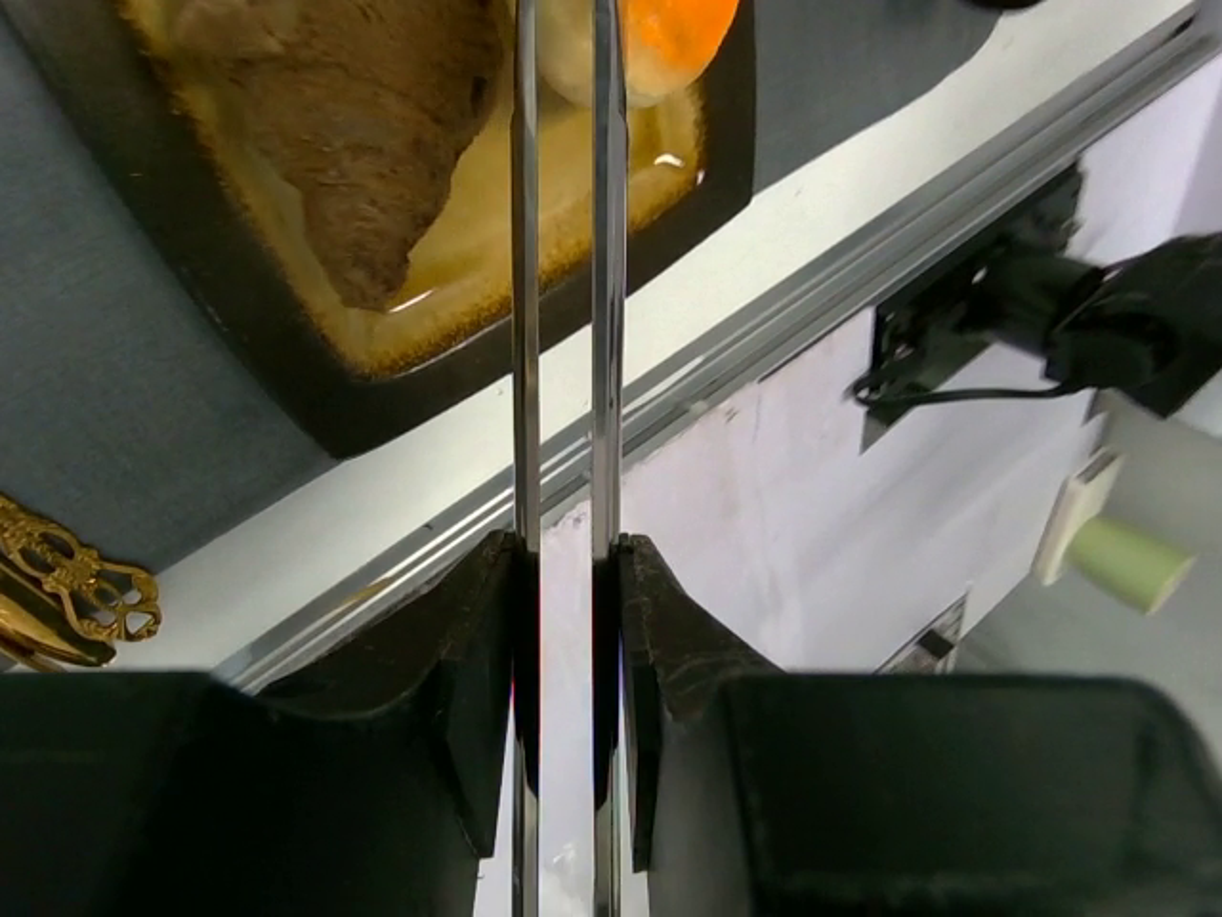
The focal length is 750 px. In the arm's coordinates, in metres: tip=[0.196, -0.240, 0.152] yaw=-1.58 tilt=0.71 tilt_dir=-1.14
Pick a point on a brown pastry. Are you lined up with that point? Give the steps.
Brown pastry: pixel (342, 132)
Spot straight below the gripper: (341, 343)
Gap right in the image: about -0.006 m
Gap up in the image: about 0.068 m
Image right, in the arm's axes = (cos(yaw), sin(yaw)) = (cos(-1.58), sin(-1.58)) = (-0.009, -1.000)
Image up, in the arm's axes = (-sin(yaw), cos(yaw)) = (1.000, -0.009)
Move = gap right * image right + gap up * image up = -0.006 * (-0.009, -1.000) + 0.068 * (1.000, -0.009) = (0.068, 0.005) m
Goal = tip + move = (0.196, -0.240) + (0.068, 0.005) = (0.264, -0.235) m
Distance to move = sqrt(0.068^2 + 0.005^2) = 0.068 m
Lined up (within 0.02 m)? 0.068 >= 0.02, so no
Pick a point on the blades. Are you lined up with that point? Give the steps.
Blades: pixel (526, 285)
Spot straight below the gripper: (341, 343)
Gap right in the image: about 0.003 m
Gap up in the image: about 0.050 m
Image right, in the arm's axes = (cos(yaw), sin(yaw)) = (cos(-1.58), sin(-1.58)) = (-0.009, -1.000)
Image up, in the arm's axes = (-sin(yaw), cos(yaw)) = (1.000, -0.009)
Move = gap right * image right + gap up * image up = 0.003 * (-0.009, -1.000) + 0.050 * (1.000, -0.009) = (0.050, -0.003) m
Goal = tip + move = (0.196, -0.240) + (0.050, -0.003) = (0.246, -0.243) m
Distance to move = sqrt(0.050^2 + (-0.003)^2) = 0.050 m
Lined up (within 0.02 m)? 0.050 >= 0.02, so no
